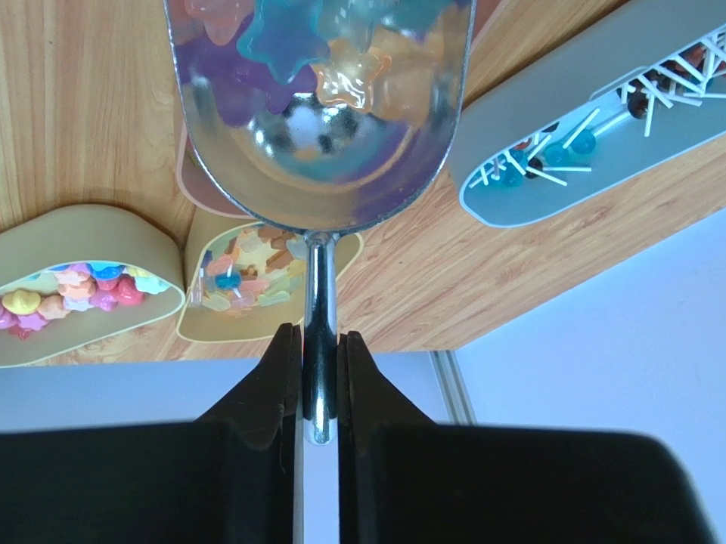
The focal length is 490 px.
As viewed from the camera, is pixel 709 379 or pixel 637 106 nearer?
pixel 637 106

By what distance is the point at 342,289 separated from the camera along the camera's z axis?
0.481 metres

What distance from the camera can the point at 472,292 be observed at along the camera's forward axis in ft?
1.883

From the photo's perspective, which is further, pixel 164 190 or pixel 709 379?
pixel 709 379

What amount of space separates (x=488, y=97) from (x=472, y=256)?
0.233 m

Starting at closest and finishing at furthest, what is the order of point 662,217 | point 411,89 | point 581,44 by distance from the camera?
point 411,89
point 581,44
point 662,217

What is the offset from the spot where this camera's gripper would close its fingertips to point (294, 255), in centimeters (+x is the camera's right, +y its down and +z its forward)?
(-4.0, -2.9, 21.7)

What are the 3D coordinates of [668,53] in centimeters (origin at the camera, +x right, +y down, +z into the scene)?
(13.1, -9.4, 21.8)

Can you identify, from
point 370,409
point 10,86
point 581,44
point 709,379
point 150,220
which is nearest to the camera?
point 370,409

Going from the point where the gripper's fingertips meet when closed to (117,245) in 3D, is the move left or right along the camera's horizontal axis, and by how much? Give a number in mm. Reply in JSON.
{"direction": "left", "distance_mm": 126}

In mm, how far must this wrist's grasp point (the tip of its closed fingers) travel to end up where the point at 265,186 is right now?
48

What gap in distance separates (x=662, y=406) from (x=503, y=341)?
0.747 ft

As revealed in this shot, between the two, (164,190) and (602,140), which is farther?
(602,140)

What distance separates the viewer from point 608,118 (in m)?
0.316

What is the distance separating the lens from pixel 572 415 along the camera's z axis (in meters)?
0.673

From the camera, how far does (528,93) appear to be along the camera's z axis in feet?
0.826

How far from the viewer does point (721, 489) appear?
0.536 metres

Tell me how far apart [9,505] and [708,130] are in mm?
358

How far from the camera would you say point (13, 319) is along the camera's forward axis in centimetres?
34.6

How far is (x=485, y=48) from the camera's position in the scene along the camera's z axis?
0.246 metres

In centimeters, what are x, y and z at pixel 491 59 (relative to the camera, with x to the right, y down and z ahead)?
(6.5, -10.9, 25.4)

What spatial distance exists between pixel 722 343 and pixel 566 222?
0.238m

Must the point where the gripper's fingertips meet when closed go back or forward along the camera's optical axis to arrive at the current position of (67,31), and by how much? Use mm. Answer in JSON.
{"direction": "forward", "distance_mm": 33}

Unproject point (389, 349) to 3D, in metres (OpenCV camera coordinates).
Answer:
(0.038, 0.113, 0.719)

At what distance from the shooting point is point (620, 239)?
532 mm

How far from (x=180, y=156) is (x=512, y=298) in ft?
1.604

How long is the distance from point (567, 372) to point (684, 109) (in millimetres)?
452
